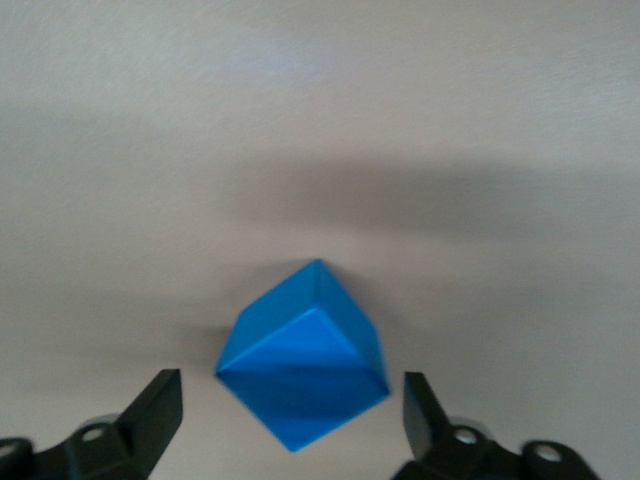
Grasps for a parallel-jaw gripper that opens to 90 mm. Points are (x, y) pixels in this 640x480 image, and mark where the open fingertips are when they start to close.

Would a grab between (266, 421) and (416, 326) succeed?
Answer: Yes

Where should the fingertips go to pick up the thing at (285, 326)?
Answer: [[206, 351], [397, 302]]

